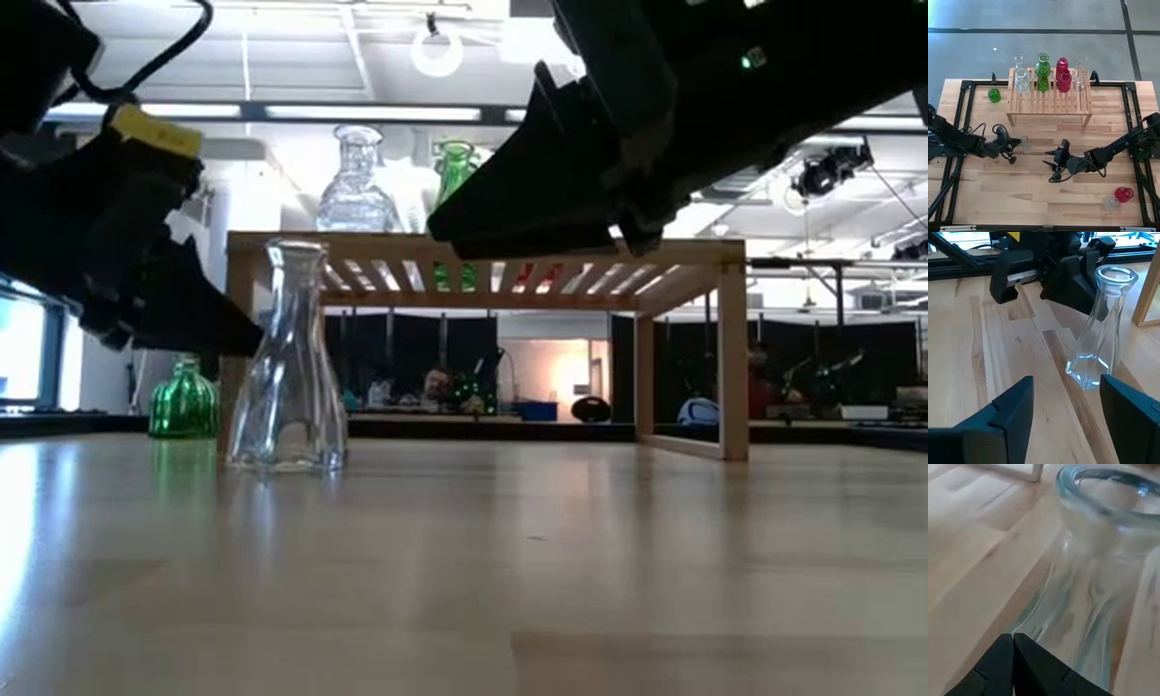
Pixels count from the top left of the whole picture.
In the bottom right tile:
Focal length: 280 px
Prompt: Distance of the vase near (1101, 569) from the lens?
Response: 10.9 in

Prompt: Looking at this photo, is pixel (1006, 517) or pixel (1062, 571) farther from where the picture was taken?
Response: pixel (1006, 517)

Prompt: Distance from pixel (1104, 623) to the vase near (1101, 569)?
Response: 2.7 in

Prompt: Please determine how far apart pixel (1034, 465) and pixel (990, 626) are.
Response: 10.6 in

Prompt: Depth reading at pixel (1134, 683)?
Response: 7.4 in

